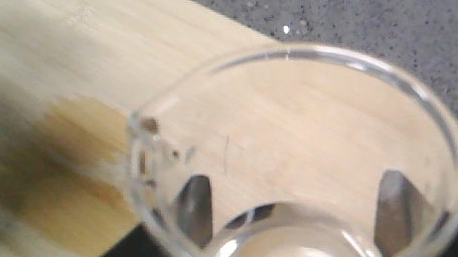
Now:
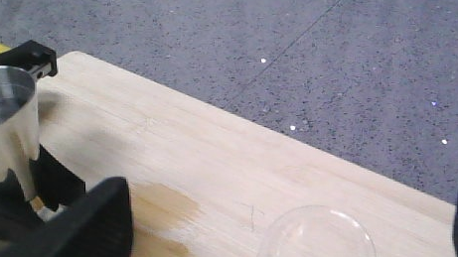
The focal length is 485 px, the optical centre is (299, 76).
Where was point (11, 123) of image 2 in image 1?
moved
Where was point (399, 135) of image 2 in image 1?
[429, 46]
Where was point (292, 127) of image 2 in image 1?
[285, 29]
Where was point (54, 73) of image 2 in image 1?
out of view
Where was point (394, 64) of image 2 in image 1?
out of view
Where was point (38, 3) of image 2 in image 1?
out of view
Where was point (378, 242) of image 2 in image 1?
hidden
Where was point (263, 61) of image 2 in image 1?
out of view
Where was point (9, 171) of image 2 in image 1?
moved
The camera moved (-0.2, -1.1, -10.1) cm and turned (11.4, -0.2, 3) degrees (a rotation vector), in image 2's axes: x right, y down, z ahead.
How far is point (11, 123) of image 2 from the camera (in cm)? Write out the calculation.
Match in image 1: it moved, so can't triangulate
Estimated depth ≈ 20.0 cm
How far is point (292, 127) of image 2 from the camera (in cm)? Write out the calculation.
Match in image 1: (285, 29)
Lens distortion: small
Corrected for the turn = (285, 29) rotated by (-11.4, 0.2, -3) degrees = (287, 127)
Shift in x = 287 - 292 = -5 px, too small to triangulate
Estimated depth ≈ 39.5 cm
